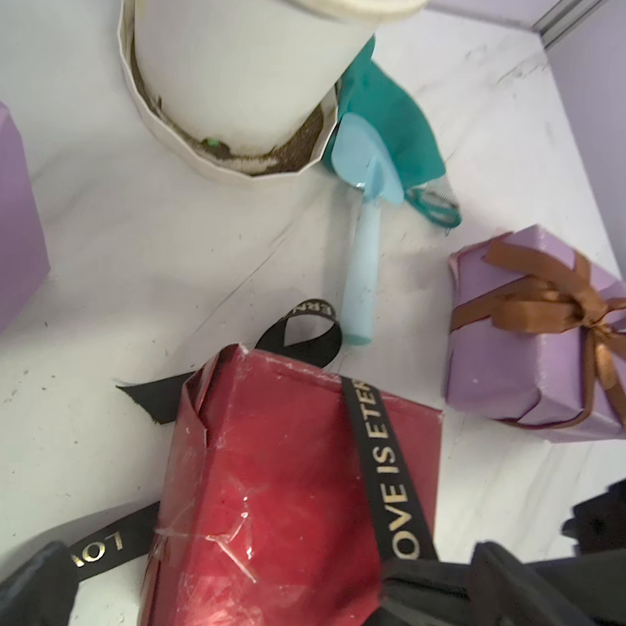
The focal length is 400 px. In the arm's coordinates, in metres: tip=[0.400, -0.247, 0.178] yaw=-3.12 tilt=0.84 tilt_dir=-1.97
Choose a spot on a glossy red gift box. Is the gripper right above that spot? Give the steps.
Glossy red gift box: at (261, 577)
Going straight down, the gripper lands at: (197, 520)
Error right in the image ~ 0.030 m
Error up in the image ~ -0.023 m
Image right, in the arm's axes = (cos(yaw), sin(yaw)) = (cos(-3.12), sin(-3.12)) = (-1.000, -0.022)
Image up, in the arm's axes = (-sin(yaw), cos(yaw)) = (0.022, -1.000)
Move = error right * image right + error up * image up = 0.030 * (-1.000, -0.022) + (-0.023) * (0.022, -1.000) = (-0.031, 0.022) m
Target = tip + move = (0.400, -0.247) + (-0.031, 0.022) = (0.369, -0.225) m
Distance to move = sqrt((-0.031)**2 + 0.022**2) = 0.038 m
Lined up (within 0.02 m)? 0.038 >= 0.02, so no
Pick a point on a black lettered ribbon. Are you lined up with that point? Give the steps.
Black lettered ribbon: at (155, 394)
Going straight down, the gripper lands at: (197, 520)
Error right in the image ~ -0.012 m
Error up in the image ~ 0.059 m
Image right, in the arm's axes = (cos(yaw), sin(yaw)) = (cos(-3.12), sin(-3.12)) = (-1.000, -0.022)
Image up, in the arm's axes = (-sin(yaw), cos(yaw)) = (0.022, -1.000)
Move = error right * image right + error up * image up = -0.012 * (-1.000, -0.022) + 0.059 * (0.022, -1.000) = (0.013, -0.059) m
Target = tip + move = (0.400, -0.247) + (0.013, -0.059) = (0.413, -0.306) m
Distance to move = sqrt(0.013**2 + (-0.059)**2) = 0.060 m
Lined up (within 0.02 m)? 0.060 >= 0.02, so no
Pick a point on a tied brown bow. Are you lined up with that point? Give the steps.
Tied brown bow: at (549, 303)
Going straight down, the gripper lands at: (197, 520)
Error right in the image ~ 0.246 m
Error up in the image ~ 0.124 m
Image right, in the arm's axes = (cos(yaw), sin(yaw)) = (cos(-3.12), sin(-3.12)) = (-1.000, -0.022)
Image up, in the arm's axes = (-sin(yaw), cos(yaw)) = (0.022, -1.000)
Move = error right * image right + error up * image up = 0.246 * (-1.000, -0.022) + 0.124 * (0.022, -1.000) = (-0.243, -0.129) m
Target = tip + move = (0.400, -0.247) + (-0.243, -0.129) = (0.157, -0.376) m
Distance to move = sqrt((-0.243)**2 + (-0.129)**2) = 0.275 m
Lined up (within 0.02 m)? 0.275 >= 0.02, so no
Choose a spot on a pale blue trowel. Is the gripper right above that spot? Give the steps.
Pale blue trowel: at (360, 158)
Going straight down, the gripper lands at: (197, 520)
Error right in the image ~ 0.128 m
Error up in the image ~ 0.241 m
Image right, in the arm's axes = (cos(yaw), sin(yaw)) = (cos(-3.12), sin(-3.12)) = (-1.000, -0.022)
Image up, in the arm's axes = (-sin(yaw), cos(yaw)) = (0.022, -1.000)
Move = error right * image right + error up * image up = 0.128 * (-1.000, -0.022) + 0.241 * (0.022, -1.000) = (-0.123, -0.244) m
Target = tip + move = (0.400, -0.247) + (-0.123, -0.244) = (0.277, -0.491) m
Distance to move = sqrt((-0.123)**2 + (-0.244)**2) = 0.273 m
Lined up (within 0.02 m)? 0.273 >= 0.02, so no
